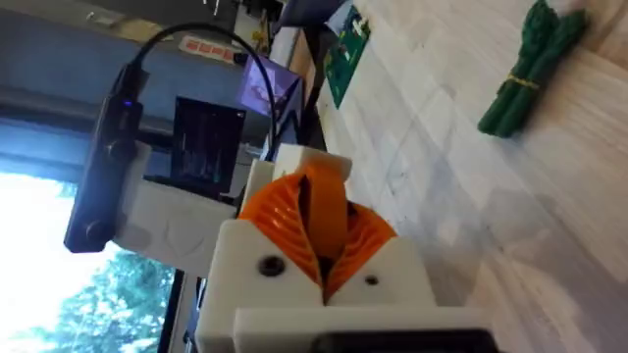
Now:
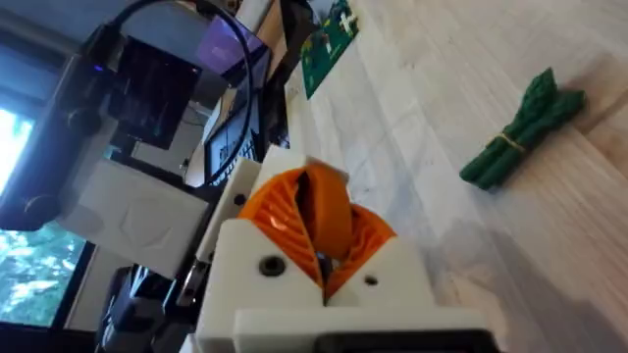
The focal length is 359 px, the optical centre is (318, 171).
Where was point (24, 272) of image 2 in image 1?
[127, 332]
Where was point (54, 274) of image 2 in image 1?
[153, 331]
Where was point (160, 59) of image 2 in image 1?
[208, 111]
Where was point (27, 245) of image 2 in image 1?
[127, 307]
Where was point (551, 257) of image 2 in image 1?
[587, 184]
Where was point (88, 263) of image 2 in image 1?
[177, 311]
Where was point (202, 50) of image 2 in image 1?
[243, 95]
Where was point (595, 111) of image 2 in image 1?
[600, 25]
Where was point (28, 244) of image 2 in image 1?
[128, 306]
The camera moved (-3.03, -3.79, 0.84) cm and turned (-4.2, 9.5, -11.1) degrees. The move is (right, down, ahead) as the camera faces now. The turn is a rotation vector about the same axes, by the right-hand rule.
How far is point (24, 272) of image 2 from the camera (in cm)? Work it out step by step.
In image 1: (127, 332)
Lens distortion: small
Corrected for the turn = (127, 332) rotated by (4.2, -9.5, 11.1) degrees = (21, 269)
Shift in x = 21 - 24 = -3 px, too small to triangulate
Estimated depth ≈ 320.6 cm
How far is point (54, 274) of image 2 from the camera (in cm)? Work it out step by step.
In image 1: (153, 331)
Lens distortion: small
Corrected for the turn = (153, 331) rotated by (4.2, -9.5, 11.1) degrees = (52, 272)
Shift in x = 52 - 54 = -2 px, too small to triangulate
Estimated depth ≈ 329.6 cm
